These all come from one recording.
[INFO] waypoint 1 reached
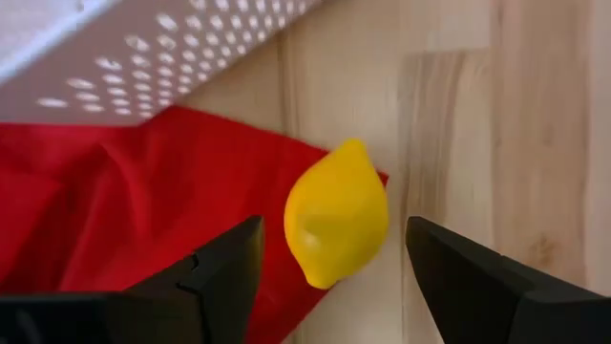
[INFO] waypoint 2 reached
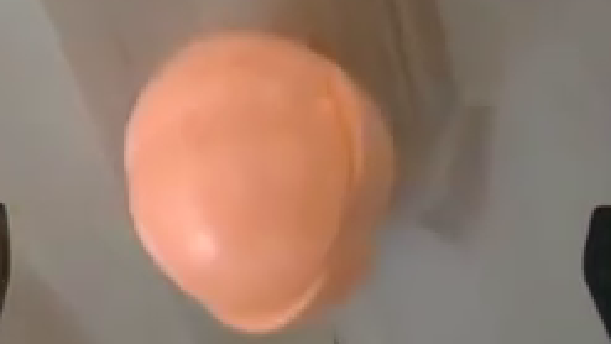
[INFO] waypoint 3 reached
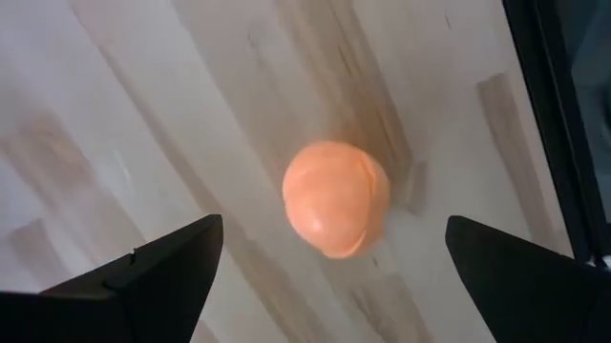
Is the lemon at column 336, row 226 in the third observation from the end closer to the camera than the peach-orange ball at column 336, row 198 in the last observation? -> Yes
